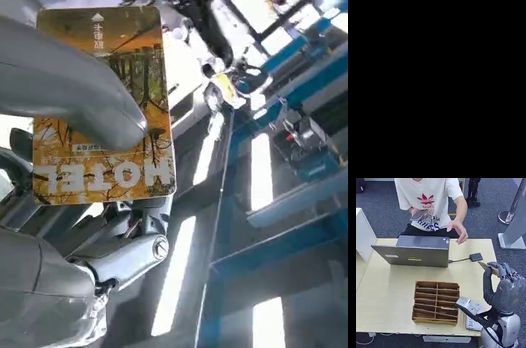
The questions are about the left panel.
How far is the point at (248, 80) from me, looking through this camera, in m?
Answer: 2.169 m
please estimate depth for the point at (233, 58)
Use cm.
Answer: 204.7 cm
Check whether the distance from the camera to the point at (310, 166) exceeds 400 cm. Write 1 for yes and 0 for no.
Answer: 0
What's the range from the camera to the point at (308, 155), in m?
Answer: 2.340 m
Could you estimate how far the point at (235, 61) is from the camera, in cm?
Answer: 207.1 cm
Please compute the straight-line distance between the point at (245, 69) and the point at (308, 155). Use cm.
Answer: 76.4 cm
